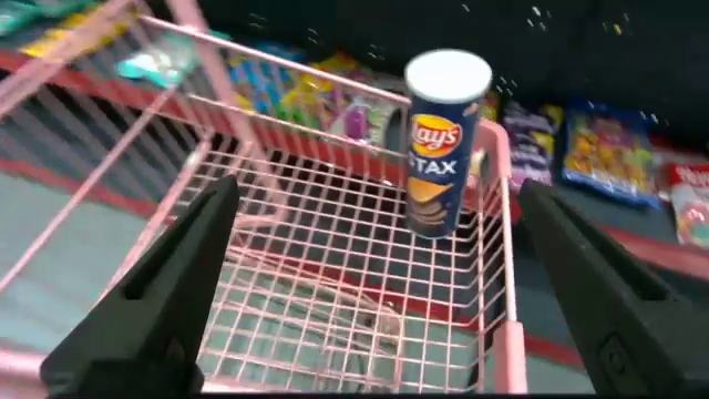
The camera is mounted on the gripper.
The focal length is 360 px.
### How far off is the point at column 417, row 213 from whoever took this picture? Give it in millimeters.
409 millimeters.

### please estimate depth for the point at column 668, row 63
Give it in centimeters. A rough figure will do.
66 centimeters.

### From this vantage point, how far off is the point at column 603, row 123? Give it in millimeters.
701 millimeters.

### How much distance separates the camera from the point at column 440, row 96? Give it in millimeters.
291 millimeters.

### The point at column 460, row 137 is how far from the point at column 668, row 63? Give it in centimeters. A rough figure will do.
63 centimeters.

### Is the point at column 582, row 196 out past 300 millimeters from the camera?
Yep.

